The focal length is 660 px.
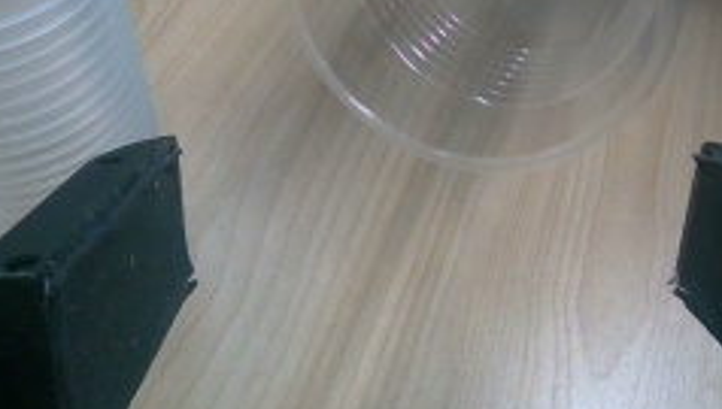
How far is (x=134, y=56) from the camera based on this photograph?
0.187 m

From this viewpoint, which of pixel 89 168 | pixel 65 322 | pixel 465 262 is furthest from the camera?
pixel 465 262

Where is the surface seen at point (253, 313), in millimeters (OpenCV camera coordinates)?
(-32, 32, 201)

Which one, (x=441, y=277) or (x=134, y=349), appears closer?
(x=134, y=349)

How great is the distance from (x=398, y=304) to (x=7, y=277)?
15.0 centimetres

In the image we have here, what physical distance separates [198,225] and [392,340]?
0.243 feet

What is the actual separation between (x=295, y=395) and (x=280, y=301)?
3.0cm

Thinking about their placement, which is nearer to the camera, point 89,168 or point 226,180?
point 89,168

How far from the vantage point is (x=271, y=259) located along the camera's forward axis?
212mm

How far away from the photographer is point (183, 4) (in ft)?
0.943

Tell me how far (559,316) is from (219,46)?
0.561 feet

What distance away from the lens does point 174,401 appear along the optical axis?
183mm

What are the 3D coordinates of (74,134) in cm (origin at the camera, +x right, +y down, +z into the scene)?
(-7.4, -1.8, 16.9)

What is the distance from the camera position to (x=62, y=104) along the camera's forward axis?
160mm

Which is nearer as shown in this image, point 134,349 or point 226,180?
point 134,349

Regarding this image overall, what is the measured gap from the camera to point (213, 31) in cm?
27.8

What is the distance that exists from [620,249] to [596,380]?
50mm

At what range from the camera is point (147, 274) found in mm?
87

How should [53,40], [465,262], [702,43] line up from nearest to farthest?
1. [53,40]
2. [465,262]
3. [702,43]

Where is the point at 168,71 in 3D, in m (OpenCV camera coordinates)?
(-0.077, -0.054, 0.261)

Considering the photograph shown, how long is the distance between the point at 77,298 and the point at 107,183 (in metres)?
0.020

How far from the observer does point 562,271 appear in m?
0.216

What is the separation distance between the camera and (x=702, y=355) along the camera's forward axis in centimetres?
20.1
